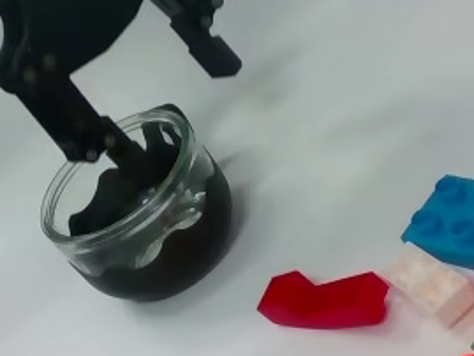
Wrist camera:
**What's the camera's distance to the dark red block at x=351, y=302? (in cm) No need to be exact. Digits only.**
38

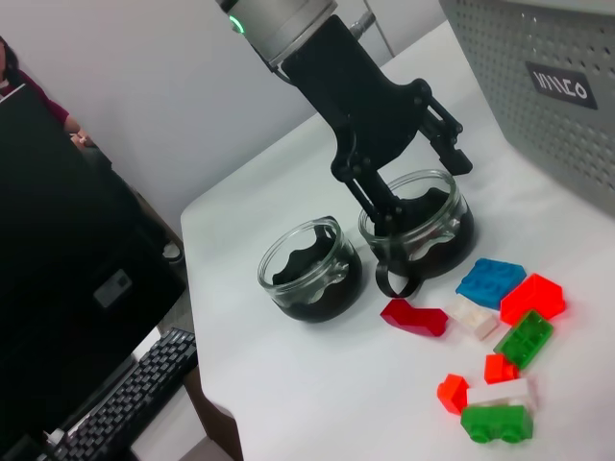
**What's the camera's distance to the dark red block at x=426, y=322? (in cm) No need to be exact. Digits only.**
38

